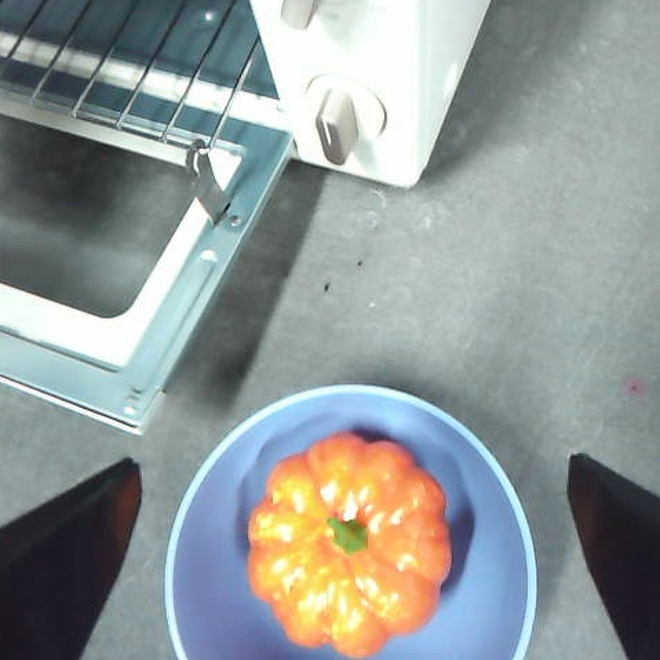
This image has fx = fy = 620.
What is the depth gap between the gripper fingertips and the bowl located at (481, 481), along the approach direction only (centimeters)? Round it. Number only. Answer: 10
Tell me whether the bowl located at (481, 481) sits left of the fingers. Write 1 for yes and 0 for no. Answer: 0
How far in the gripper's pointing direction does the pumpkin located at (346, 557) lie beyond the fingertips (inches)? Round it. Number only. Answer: 3
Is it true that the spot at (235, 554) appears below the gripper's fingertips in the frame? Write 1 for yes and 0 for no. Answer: 1
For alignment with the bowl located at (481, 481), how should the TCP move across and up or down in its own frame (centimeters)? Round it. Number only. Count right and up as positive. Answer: 5, -7
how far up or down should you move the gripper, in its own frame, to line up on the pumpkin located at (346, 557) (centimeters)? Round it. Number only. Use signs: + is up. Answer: -9
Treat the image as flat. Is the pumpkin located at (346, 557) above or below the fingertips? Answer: below
